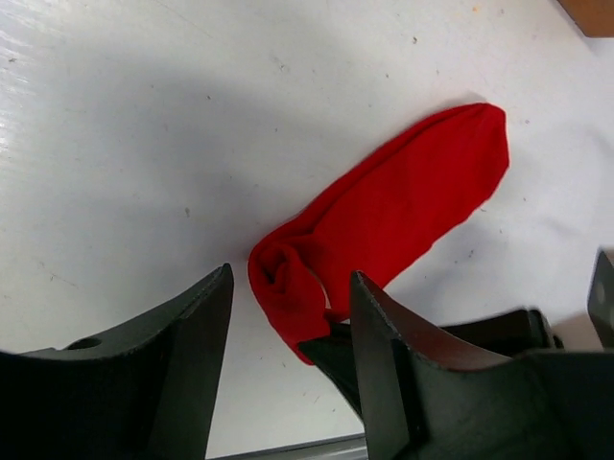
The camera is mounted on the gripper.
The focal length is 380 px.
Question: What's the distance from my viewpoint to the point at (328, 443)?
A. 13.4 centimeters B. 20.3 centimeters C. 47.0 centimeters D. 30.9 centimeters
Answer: D

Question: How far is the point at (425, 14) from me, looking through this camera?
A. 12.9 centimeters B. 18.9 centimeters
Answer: B

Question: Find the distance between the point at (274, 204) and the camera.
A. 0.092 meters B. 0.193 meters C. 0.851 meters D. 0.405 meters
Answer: B

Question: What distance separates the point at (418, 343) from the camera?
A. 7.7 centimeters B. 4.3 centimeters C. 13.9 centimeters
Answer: A

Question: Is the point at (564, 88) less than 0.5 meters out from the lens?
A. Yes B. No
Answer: A

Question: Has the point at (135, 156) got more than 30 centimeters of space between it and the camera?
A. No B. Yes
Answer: A

